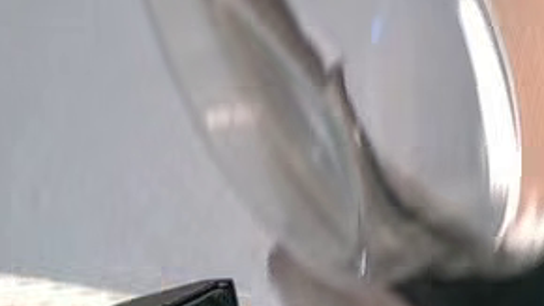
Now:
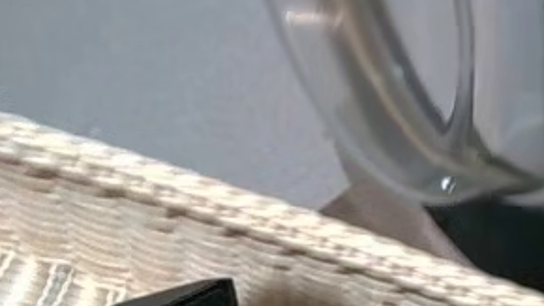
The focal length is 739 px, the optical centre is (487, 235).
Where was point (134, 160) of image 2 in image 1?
[77, 291]
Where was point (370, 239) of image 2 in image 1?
out of view
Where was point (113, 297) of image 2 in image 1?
out of view
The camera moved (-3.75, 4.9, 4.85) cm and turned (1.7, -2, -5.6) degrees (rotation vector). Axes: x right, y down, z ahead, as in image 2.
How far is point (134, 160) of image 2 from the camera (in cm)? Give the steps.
Same point in image 1: (77, 291)
Lens distortion: small
Corrected for the turn = (77, 291) rotated by (-1.7, 2, 5.6) degrees = (105, 273)
Shift in y = 273 − 160 = 113 px
Pixels from centre = 273 − 235 = 38 px
Depth = (focal length × move down − pixels from centre × move ahead) / shift = (739 × 4.9 − 38 × 4.85) / 113 = (3621.1 − 184.3) / 113 = 3436.8 / 113 = 30.4 cm
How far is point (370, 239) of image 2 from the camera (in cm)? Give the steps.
Same point in image 1: out of view, so can't triangulate
Depth by eye ≈ 31.4 cm
